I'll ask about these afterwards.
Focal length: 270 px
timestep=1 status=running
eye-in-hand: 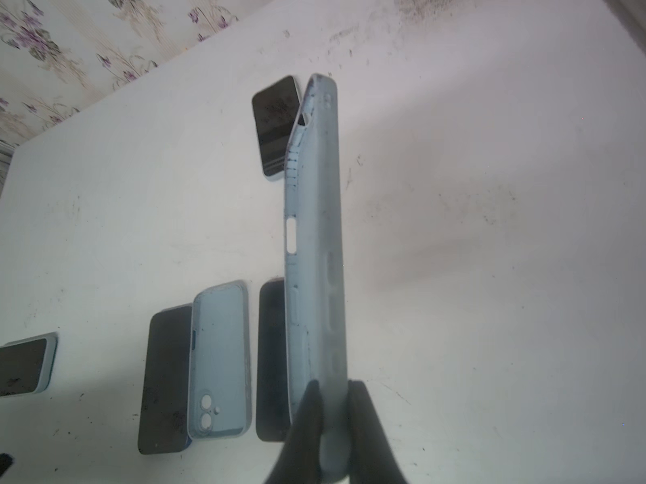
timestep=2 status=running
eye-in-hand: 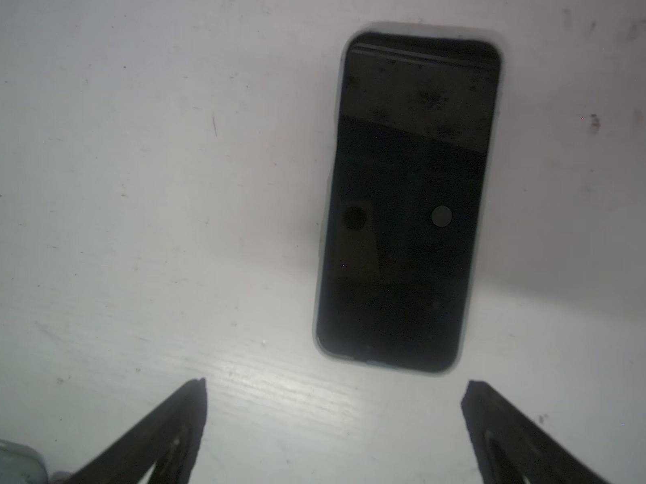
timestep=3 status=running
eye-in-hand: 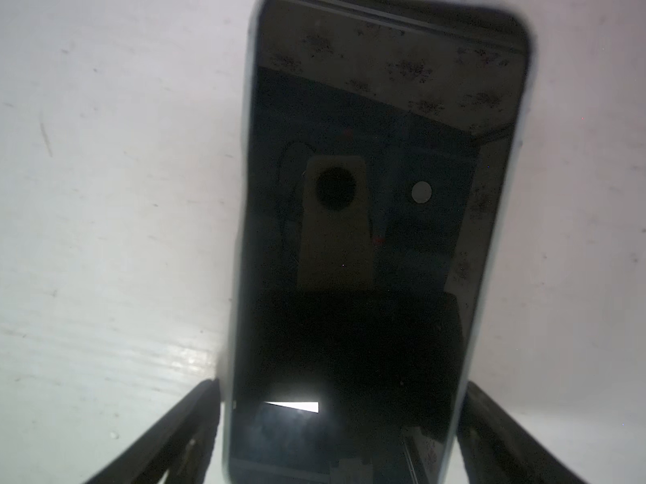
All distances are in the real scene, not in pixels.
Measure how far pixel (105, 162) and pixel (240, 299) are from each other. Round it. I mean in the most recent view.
Pixel (105, 162) and pixel (240, 299) are 6 centimeters apart.
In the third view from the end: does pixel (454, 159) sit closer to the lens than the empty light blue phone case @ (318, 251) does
No.
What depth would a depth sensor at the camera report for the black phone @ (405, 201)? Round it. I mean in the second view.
The estimated depth of the black phone @ (405, 201) from the camera is 13 centimeters.
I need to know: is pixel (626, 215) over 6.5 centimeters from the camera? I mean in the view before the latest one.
Yes.
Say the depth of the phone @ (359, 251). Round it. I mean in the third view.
The depth of the phone @ (359, 251) is 8 centimeters.
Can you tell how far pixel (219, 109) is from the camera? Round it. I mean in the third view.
From the lens, pixel (219, 109) is about 8 centimeters away.
